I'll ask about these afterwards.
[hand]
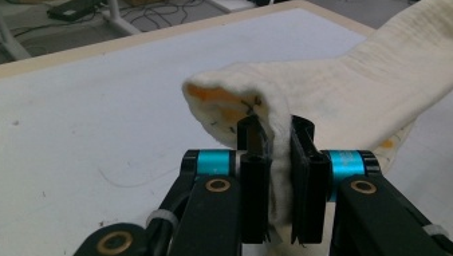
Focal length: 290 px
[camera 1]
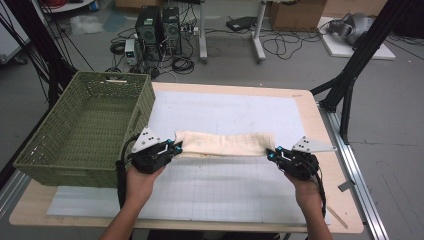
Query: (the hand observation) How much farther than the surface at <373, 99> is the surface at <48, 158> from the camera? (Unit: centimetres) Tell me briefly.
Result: It's 8.4 cm deeper.
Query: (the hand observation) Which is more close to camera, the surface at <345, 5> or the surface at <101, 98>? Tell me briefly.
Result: Going with the surface at <101, 98>.
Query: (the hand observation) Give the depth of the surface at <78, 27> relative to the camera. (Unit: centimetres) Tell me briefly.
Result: Its depth is about 192.7 cm.
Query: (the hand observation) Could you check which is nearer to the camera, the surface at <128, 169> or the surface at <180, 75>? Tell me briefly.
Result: The surface at <128, 169> is closest.
